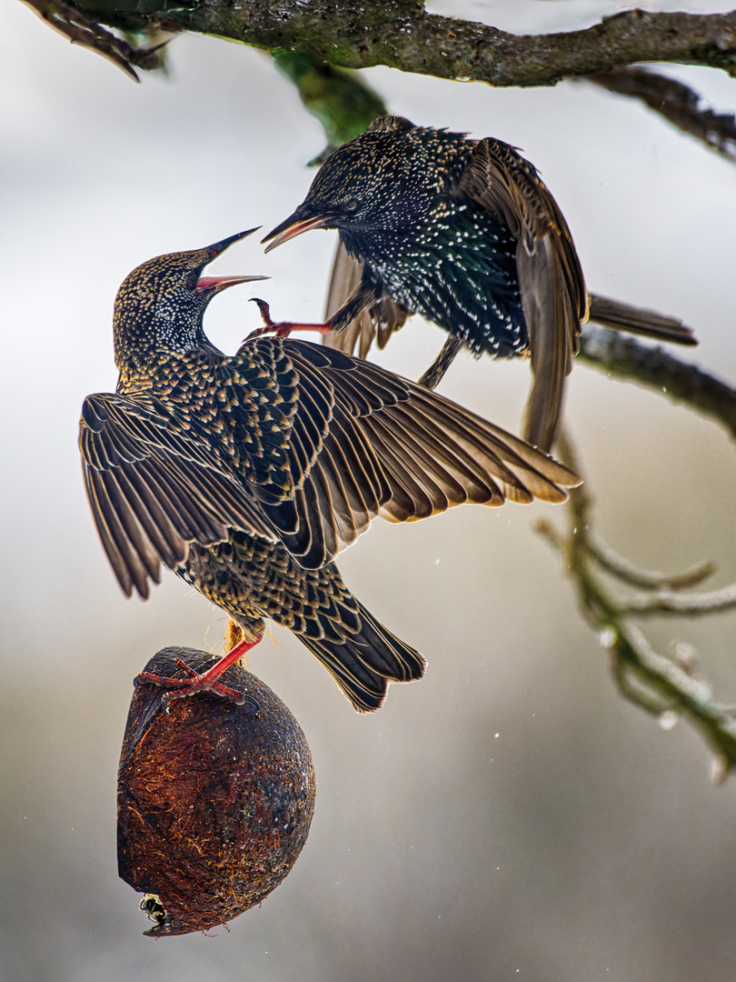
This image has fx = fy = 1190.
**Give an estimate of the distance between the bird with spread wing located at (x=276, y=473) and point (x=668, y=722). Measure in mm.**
233 mm

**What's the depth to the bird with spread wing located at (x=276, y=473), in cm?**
46.2 cm

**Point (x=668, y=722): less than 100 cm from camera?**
Yes

